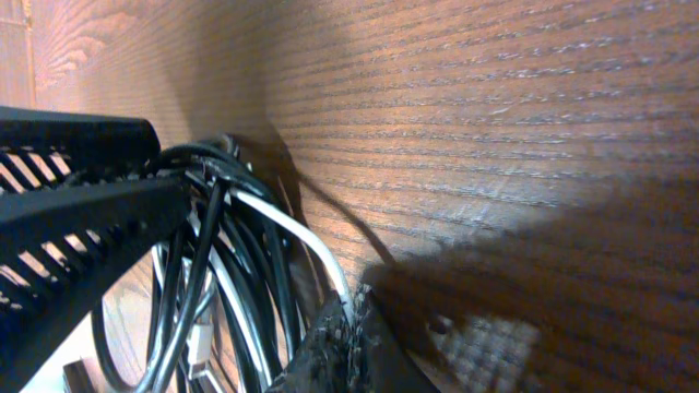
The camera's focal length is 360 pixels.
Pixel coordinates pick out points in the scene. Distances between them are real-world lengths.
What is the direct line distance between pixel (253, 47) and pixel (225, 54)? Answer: 2.2 cm.
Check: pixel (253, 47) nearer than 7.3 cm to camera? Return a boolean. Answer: False
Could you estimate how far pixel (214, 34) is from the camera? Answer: 15.0 cm.
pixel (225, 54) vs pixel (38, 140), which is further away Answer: Pixel (225, 54).
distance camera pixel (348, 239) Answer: 10.1 cm.
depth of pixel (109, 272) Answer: 9.9 cm.
